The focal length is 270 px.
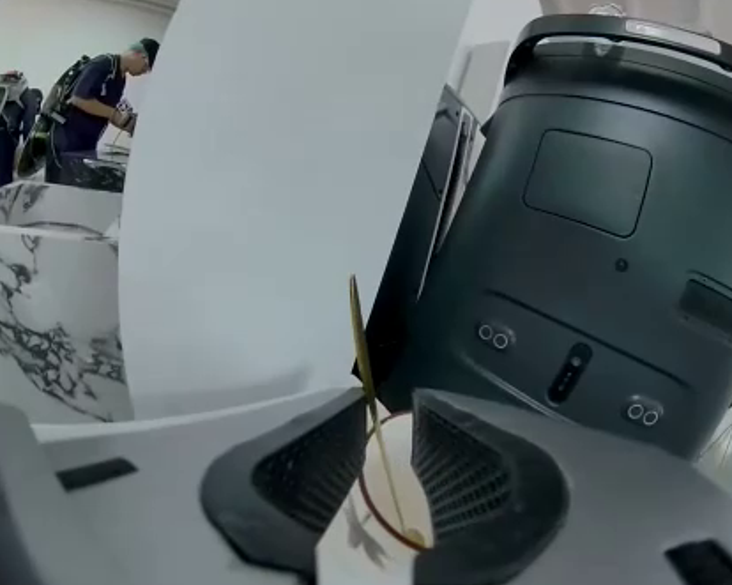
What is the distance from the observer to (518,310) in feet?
1.110

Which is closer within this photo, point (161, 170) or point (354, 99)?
point (161, 170)

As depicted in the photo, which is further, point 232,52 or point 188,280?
point 188,280

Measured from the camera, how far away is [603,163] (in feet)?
0.791

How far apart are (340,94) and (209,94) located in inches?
3.83

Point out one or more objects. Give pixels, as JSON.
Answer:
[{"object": "thin gold spoon", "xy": [363, 350]}, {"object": "small white cup", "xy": [393, 495]}]

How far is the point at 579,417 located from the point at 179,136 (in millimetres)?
509

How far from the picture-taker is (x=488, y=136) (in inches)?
15.30

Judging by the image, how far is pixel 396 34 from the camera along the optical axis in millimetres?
170

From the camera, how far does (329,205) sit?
21.9 cm

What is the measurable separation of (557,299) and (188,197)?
1.328 ft

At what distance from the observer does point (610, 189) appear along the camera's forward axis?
0.790 feet

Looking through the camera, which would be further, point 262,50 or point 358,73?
point 358,73

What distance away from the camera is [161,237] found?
152 millimetres

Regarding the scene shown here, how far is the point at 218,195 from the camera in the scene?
0.163m

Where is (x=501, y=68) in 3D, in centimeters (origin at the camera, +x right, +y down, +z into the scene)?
(78.0, -131.1, 112.3)

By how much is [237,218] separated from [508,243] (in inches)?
13.36

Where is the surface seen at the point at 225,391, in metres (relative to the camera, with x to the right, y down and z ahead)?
(-0.134, 0.096, 0.237)
